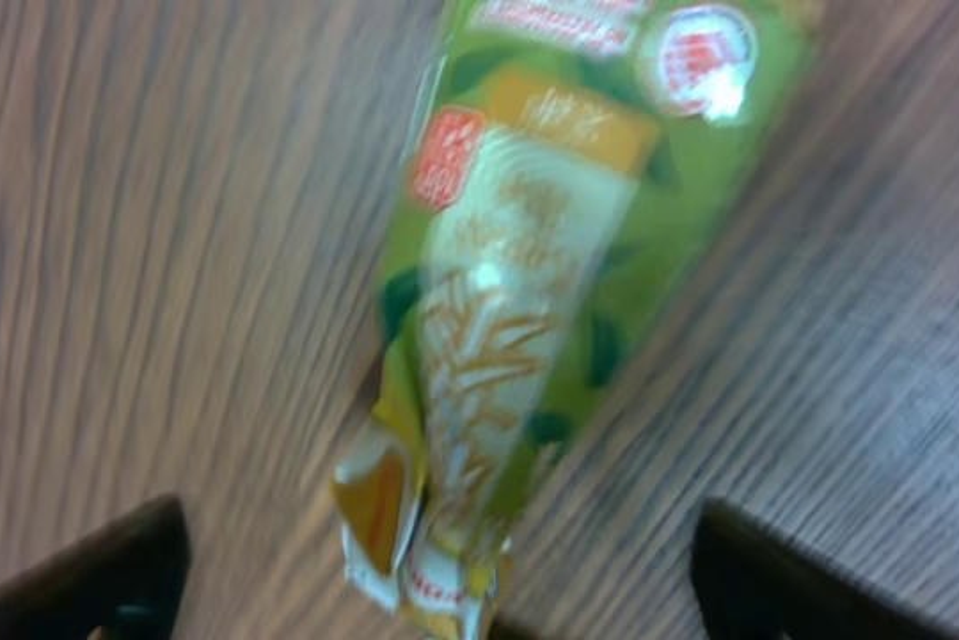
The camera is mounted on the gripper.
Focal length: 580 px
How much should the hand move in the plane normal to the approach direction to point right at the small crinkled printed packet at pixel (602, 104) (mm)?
Go 24 mm to the right and 65 mm up.
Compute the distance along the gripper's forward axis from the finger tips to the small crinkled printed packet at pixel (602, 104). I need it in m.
0.017 m along the approach axis.
